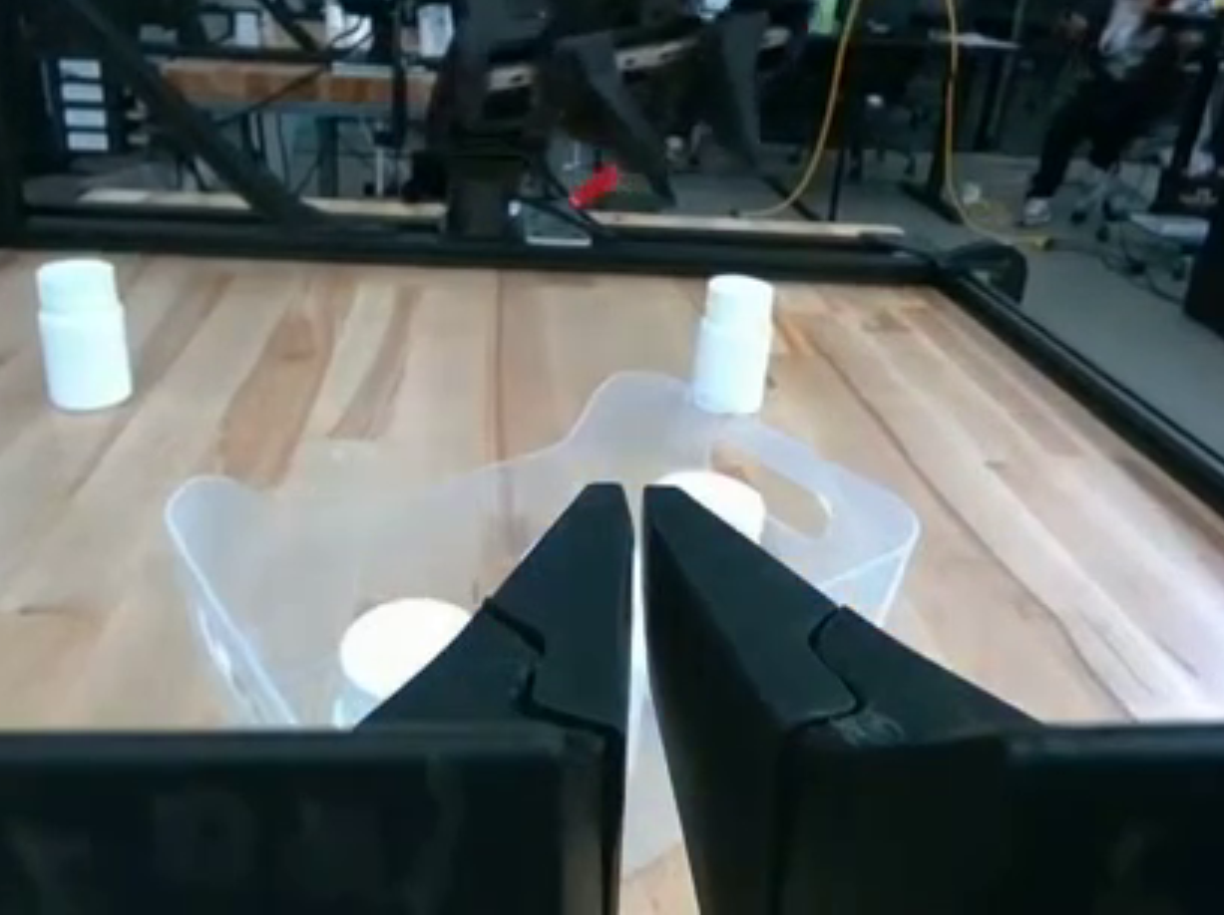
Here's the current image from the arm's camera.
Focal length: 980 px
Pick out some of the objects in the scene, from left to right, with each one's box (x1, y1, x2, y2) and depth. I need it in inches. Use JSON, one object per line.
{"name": "white plastic bottle", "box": [36, 257, 132, 413], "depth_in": 19.1}
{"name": "white plastic bottle", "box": [332, 598, 470, 727], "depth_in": 9.4}
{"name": "white plastic bottle", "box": [691, 275, 775, 416], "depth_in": 20.8}

